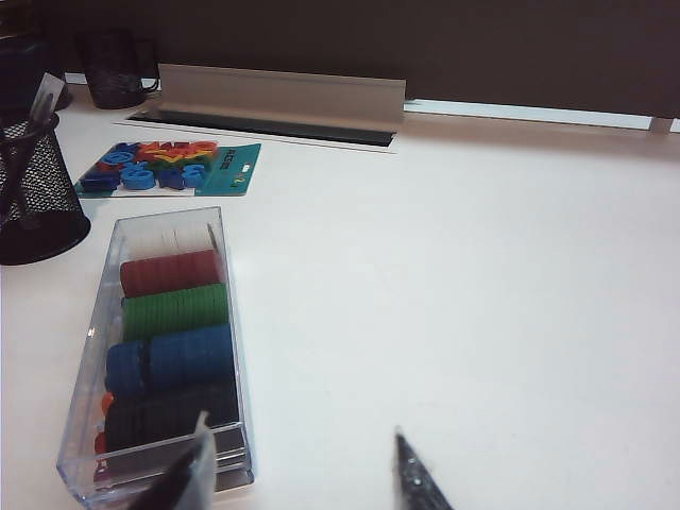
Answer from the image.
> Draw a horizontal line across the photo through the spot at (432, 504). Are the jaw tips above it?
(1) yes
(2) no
(1) yes
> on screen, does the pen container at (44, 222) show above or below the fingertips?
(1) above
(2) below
(1) above
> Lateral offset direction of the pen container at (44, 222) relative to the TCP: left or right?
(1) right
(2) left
(2) left
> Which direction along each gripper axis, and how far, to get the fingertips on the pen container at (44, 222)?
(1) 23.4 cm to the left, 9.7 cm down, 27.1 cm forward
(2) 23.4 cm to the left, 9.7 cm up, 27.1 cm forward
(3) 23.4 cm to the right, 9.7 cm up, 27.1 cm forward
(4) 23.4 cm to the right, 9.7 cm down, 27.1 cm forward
(1) 23.4 cm to the left, 9.7 cm down, 27.1 cm forward
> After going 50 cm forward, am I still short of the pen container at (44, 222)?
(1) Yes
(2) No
(2) No
